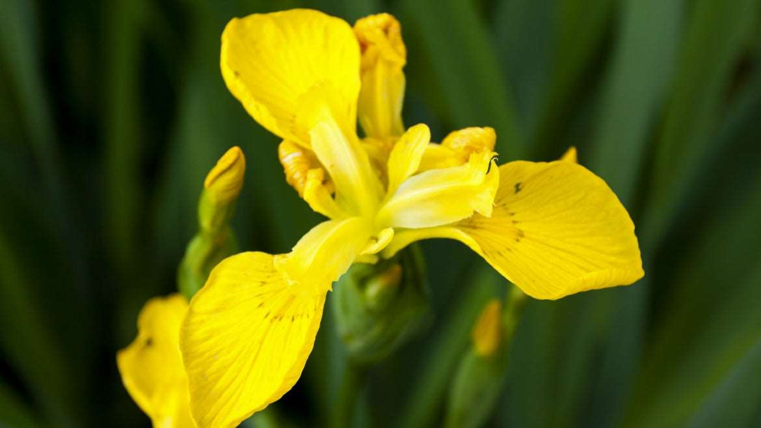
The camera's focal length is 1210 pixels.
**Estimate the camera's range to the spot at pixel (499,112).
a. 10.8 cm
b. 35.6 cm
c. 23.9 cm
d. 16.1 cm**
b

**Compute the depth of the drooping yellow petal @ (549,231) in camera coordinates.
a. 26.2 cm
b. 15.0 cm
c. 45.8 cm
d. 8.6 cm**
a

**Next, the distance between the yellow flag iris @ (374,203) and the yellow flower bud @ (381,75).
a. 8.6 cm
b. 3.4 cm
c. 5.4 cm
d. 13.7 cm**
b

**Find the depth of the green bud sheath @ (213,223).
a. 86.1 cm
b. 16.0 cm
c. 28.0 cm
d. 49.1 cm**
c

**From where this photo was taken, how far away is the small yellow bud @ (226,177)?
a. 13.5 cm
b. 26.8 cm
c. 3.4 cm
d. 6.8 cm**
b

